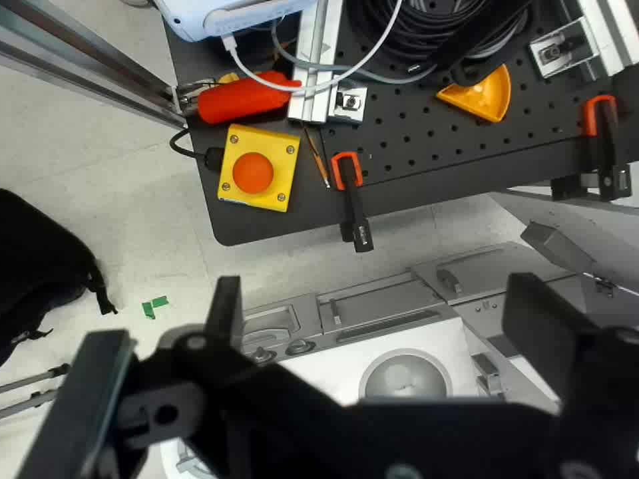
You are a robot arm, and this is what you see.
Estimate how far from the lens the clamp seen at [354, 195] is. 52.0 centimetres
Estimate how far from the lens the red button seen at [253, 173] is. 46.1 centimetres
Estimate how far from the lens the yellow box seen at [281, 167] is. 48.9 centimetres
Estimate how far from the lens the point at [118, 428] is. 9.4 centimetres
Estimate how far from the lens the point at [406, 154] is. 53.9 centimetres
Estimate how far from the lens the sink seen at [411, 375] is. 88.0 centimetres
